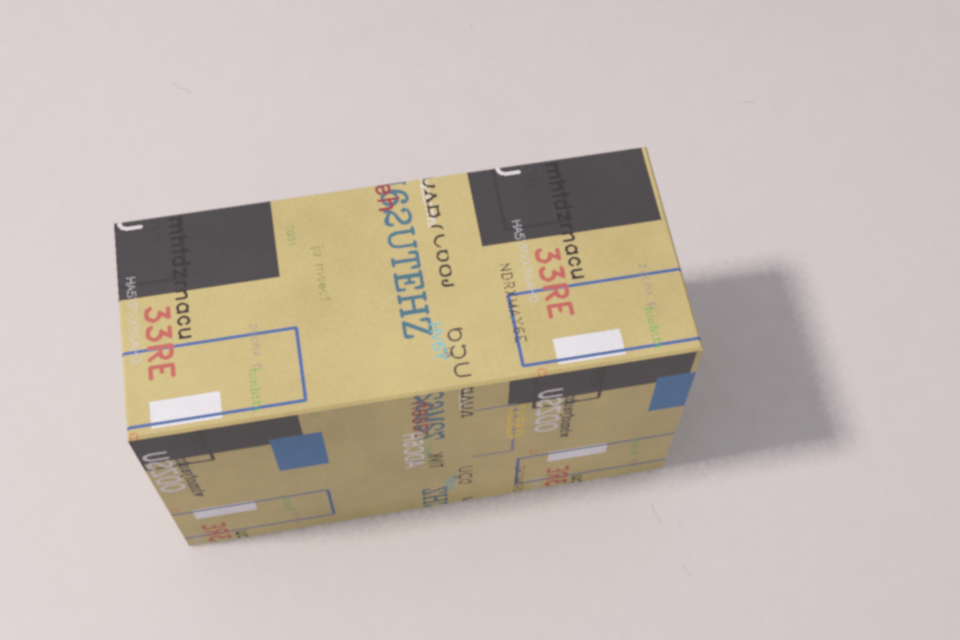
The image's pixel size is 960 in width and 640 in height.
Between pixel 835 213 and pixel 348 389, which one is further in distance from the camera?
pixel 835 213

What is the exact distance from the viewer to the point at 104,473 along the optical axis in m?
0.448

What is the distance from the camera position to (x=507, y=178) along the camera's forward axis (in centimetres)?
39.5

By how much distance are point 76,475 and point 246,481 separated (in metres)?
0.083

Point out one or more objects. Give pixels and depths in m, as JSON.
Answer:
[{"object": "box", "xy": [403, 344], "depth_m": 0.370}]

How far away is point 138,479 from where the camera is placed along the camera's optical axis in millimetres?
447

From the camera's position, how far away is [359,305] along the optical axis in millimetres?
375

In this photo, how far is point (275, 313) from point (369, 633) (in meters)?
0.114

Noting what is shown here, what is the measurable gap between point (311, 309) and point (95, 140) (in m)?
0.178

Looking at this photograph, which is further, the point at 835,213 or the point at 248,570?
the point at 835,213

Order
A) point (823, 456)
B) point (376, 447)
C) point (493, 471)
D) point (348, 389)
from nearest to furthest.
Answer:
point (348, 389), point (376, 447), point (493, 471), point (823, 456)

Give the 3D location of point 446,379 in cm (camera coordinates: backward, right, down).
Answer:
(-36.5, -0.9, 1.6)

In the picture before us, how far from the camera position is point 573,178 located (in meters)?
0.395

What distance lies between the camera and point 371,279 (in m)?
0.379

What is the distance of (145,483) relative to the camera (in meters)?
0.446

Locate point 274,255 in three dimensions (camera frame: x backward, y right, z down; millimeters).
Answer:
(-382, -58, -18)

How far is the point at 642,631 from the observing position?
425 millimetres

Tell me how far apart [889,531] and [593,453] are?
0.334 ft
